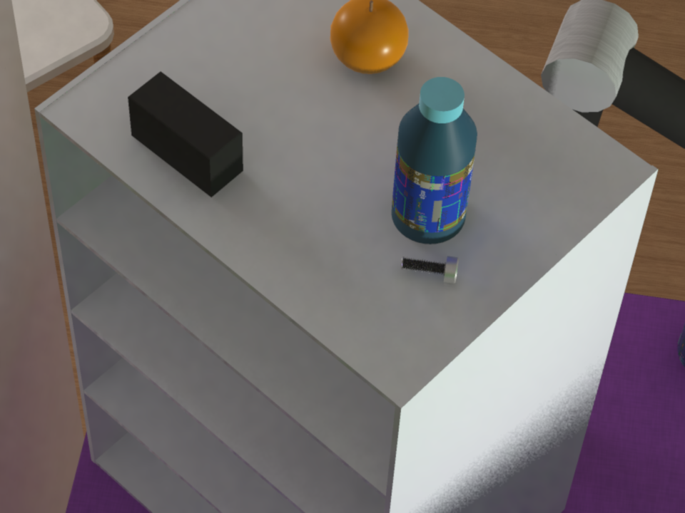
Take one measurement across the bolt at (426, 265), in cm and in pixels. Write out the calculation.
Actual size ≈ 4.0 cm
Edge pixels: (402, 262), (456, 270)
Size in pixels = sqrt((456 - 402)^2 + (270 - 262)^2) = 55 px
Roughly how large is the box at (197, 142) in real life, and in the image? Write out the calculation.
Actual size ≈ 9.8 cm
Edge pixels: (133, 92), (238, 174)
Size in pixels = sqrt((238 - 133)^2 + (174 - 92)^2) = 133 px
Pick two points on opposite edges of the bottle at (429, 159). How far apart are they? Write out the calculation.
Actual size ≈ 5.4 cm
Edge pixels: (396, 155), (472, 165)
Size in pixels = sqrt((472 - 396)^2 + (165 - 155)^2) = 77 px
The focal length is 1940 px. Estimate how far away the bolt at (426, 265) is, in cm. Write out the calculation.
Distance from the camera = focal length * actual size / size in pixels = 1940 * 4.0 / 55 = 141.1 cm
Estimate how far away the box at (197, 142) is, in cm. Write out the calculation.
Distance from the camera = focal length * actual size / size in pixels = 1940 * 9.8 / 133 = 142.9 cm
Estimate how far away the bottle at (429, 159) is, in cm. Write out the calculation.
Distance from the camera = focal length * actual size / size in pixels = 1940 * 5.4 / 77 = 136.1 cm
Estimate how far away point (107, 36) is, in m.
2.846
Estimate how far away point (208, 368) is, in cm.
166.8
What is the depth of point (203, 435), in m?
1.789
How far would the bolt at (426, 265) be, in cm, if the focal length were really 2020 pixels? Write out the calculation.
Distance from the camera = focal length * actual size / size in pixels = 2020 * 4.0 / 55 = 146.9 cm
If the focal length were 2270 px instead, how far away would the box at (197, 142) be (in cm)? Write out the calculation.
Distance from the camera = focal length * actual size / size in pixels = 2270 * 9.8 / 133 = 167.3 cm
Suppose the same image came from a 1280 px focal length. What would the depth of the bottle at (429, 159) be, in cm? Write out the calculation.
Distance from the camera = focal length * actual size / size in pixels = 1280 * 5.4 / 77 = 89.8 cm
